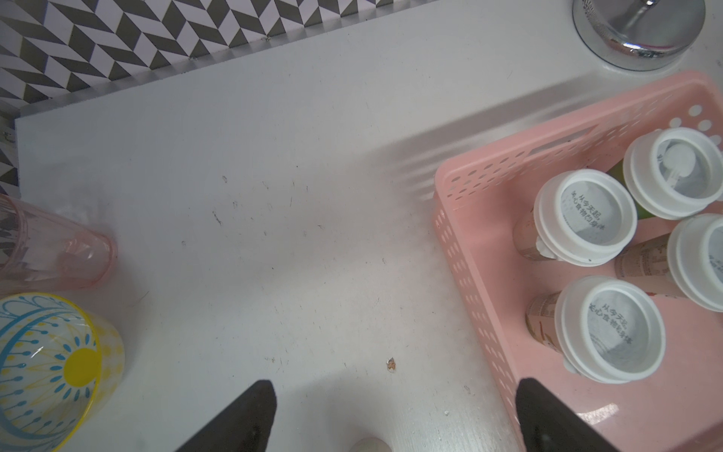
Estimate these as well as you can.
1. Between saying the cup is on the photo's right and saying it is on the photo's left, which is the mistake, the second or the first?
The second
2. To push the cup toward the gripper, which side of it should your hand go on, right or left, as seen from the camera?
Right
